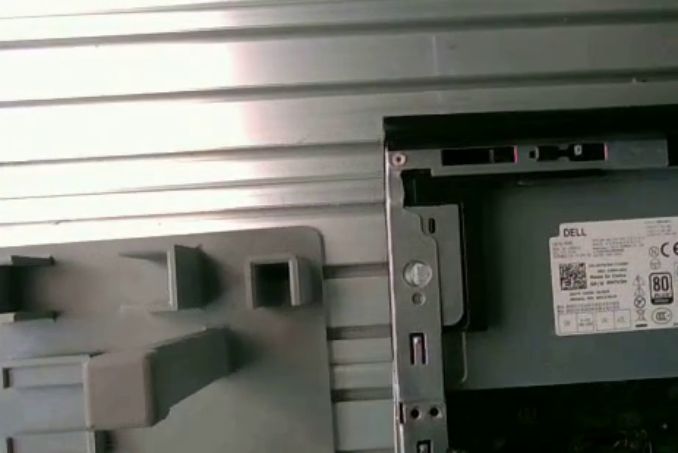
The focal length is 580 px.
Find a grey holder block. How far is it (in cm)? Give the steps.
Location: (131, 386)
Edge pixels: (149, 348), (165, 416)
Size in pixels = sqrt((165 - 149)^2 + (416 - 348)^2) = 70 px
Physical size: about 3.0 cm
Depth = focal length * physical size / size in pixels = 580 * 3.0 / 70 = 24.9 cm
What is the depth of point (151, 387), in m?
0.230
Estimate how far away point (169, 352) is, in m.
0.260
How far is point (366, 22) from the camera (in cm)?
38.2
